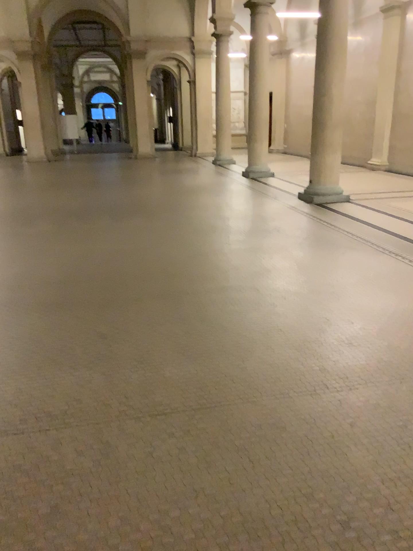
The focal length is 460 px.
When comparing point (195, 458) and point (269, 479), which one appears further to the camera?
point (195, 458)

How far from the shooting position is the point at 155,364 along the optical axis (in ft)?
9.53

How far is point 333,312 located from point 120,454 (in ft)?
6.97

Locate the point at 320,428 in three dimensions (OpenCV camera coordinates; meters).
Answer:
(0.57, 0.79, 2.27)

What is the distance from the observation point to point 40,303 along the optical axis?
392 centimetres

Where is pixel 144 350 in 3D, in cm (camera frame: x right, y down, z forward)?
(-41, 55, 307)

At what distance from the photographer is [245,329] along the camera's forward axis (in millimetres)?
3355

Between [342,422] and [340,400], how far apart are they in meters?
0.19

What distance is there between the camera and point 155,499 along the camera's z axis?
1863 mm

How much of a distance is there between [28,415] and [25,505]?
0.63 m

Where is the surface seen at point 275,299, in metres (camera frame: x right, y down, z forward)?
(0.59, 0.25, 3.89)

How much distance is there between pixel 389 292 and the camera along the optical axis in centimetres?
400

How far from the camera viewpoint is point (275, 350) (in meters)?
3.03

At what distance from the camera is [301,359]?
291cm

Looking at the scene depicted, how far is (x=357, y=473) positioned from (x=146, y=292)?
8.31 ft

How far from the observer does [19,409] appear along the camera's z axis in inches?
97.0

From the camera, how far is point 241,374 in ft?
9.06

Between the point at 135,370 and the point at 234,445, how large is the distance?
91 cm

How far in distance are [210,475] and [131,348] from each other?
1293 mm
